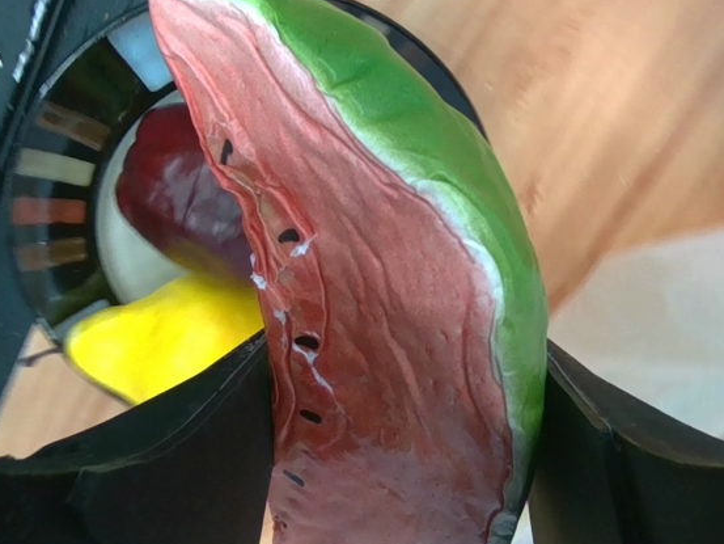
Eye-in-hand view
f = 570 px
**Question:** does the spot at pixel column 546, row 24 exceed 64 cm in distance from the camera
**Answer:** Nope.

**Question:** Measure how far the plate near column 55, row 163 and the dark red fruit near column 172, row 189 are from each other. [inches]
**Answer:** Around 2.8 in.

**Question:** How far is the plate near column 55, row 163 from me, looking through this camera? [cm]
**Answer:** Around 23.6 cm.

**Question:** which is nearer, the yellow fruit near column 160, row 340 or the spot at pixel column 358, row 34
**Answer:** The spot at pixel column 358, row 34.

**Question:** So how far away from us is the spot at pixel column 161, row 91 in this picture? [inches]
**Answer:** Around 9.4 in.

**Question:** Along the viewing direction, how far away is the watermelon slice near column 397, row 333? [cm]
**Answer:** Around 10.1 cm.

